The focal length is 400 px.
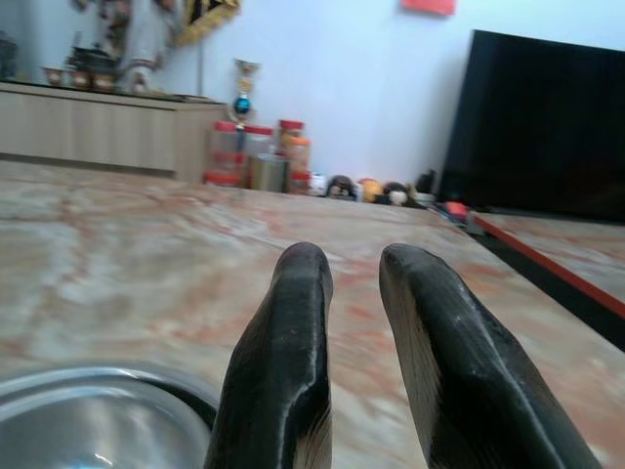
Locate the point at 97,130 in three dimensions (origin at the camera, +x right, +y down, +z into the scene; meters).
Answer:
(-0.529, -0.260, 0.964)

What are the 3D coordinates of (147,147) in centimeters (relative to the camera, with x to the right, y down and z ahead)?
(-41.0, -22.2, 98.4)

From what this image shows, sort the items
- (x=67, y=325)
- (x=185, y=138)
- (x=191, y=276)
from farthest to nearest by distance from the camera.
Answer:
(x=185, y=138) → (x=191, y=276) → (x=67, y=325)

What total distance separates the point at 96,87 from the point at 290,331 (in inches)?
44.27

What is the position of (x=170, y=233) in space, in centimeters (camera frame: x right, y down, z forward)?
(-19.6, -0.2, 54.9)

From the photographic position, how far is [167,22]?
1.322 m

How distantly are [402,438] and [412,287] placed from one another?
0.676 ft

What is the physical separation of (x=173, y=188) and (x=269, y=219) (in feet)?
0.785

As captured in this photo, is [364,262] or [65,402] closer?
[65,402]

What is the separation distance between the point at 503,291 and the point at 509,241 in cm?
34.6

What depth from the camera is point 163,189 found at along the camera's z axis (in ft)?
2.515

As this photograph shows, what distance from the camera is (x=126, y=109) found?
3.097 feet

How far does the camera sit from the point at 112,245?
48.2 cm

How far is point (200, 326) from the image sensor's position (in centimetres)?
33.4

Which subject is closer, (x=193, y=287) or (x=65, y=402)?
(x=65, y=402)

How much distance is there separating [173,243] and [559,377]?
44.7 cm

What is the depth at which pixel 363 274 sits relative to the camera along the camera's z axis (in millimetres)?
484

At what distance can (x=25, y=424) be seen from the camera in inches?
6.97

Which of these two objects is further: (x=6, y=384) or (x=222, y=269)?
(x=222, y=269)

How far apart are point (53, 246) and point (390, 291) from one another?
1.610 ft

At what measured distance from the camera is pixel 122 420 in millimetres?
181

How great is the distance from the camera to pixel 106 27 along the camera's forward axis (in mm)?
1210

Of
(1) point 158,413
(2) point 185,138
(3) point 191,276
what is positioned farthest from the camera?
(2) point 185,138
